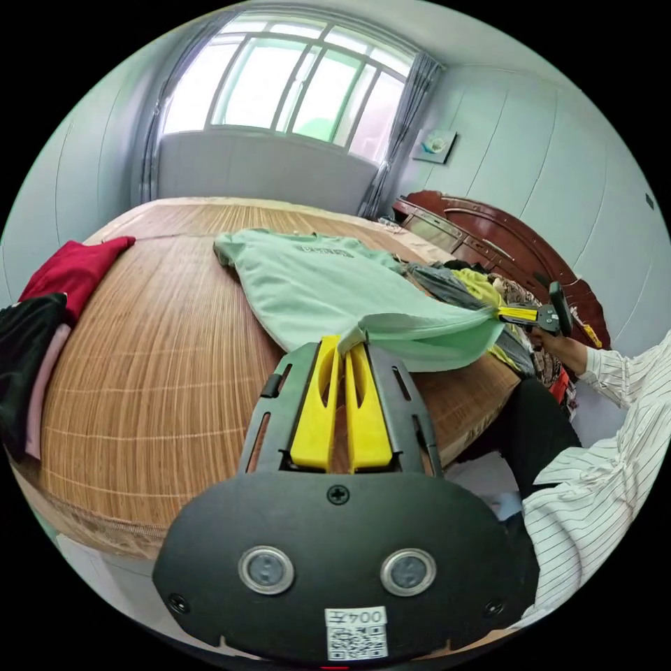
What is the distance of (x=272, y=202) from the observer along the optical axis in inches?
50.68

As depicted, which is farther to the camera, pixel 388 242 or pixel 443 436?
pixel 388 242

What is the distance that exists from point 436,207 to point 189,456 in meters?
2.529

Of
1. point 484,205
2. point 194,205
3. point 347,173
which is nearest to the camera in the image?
point 194,205

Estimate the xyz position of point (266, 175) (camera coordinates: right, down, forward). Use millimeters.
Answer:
(-798, -1861, 1651)

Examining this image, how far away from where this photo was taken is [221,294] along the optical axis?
39.2cm

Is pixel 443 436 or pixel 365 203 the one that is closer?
pixel 443 436

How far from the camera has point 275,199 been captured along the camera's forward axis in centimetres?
188.6

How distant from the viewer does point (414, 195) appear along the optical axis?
1.887m

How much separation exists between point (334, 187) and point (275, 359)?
2622 mm

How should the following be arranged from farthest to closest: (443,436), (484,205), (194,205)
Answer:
(484,205), (194,205), (443,436)

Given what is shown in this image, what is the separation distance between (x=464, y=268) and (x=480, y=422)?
3.411 feet

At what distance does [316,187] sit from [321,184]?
72 millimetres

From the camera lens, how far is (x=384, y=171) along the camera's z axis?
2.003m

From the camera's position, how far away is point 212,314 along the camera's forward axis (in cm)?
34.4

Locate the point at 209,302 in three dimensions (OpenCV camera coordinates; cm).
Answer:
(-27.5, -8.4, 36.4)

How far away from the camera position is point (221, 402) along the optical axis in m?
0.236

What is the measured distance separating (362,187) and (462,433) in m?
2.903

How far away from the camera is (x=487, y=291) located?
712 mm

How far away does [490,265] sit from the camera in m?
1.198

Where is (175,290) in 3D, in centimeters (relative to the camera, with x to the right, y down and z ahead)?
(-37.5, -11.8, 35.5)

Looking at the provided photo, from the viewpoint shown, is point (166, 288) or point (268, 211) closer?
point (166, 288)

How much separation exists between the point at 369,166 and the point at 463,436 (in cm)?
298.7
